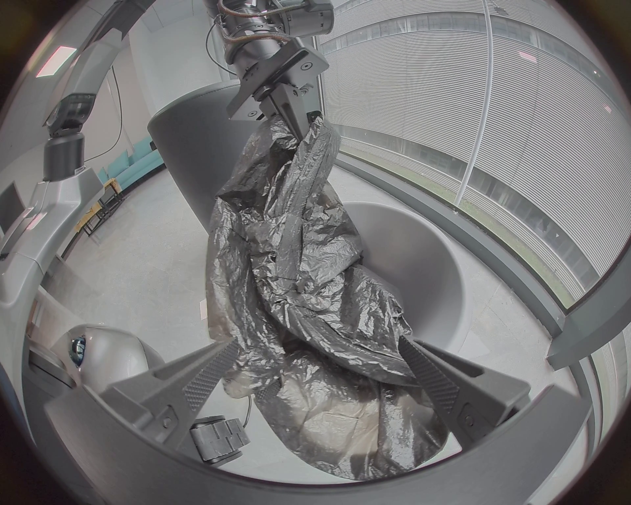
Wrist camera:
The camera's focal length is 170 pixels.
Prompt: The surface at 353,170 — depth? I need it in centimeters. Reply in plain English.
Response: 77.2 cm.

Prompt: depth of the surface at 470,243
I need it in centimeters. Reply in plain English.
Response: About 39.7 cm from the camera.

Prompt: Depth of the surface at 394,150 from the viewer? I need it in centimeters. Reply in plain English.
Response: Maybe 59.9 cm.

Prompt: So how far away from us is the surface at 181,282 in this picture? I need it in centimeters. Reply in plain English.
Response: 49.3 cm or so.

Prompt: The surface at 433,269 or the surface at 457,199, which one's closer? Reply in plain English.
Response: The surface at 433,269 sits closer.

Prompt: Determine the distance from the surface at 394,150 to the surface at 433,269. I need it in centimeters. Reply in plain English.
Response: That's roughly 64.4 cm.

